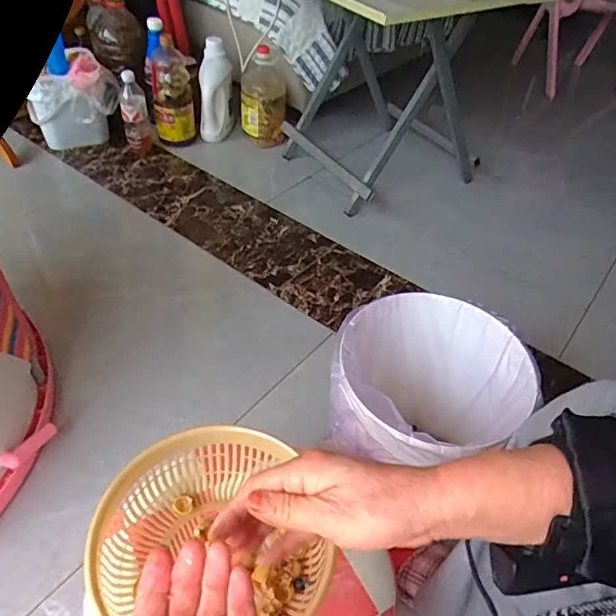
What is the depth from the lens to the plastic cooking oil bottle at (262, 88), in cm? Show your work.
Opposite edges: (262, 43), (262, 146)
Real size across the line of sight ≈ 30.5 cm
Apparent size = 146 - 43 = 103 px
Focal length ≈ 520 px
Distance = focal length · real size / apparent size = 520 · 30.5 / 103 = 154.0 cm
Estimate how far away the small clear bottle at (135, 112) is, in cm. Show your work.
Opposite edges: (126, 69), (142, 155)
Real size across the line of sight ≈ 24.2 cm
Apparent size = √((142 - 126)² + (155 - 69)²) = 87 px
Distance = focal length · real size / apparent size = 520 · 24.2 / 87 = 144.6 cm
